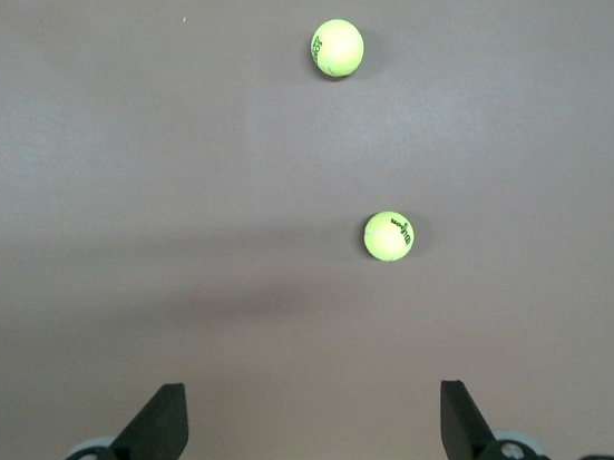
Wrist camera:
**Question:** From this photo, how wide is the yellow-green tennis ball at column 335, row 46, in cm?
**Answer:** ~6.6 cm.

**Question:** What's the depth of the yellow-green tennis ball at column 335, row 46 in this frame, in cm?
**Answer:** ~52.9 cm.

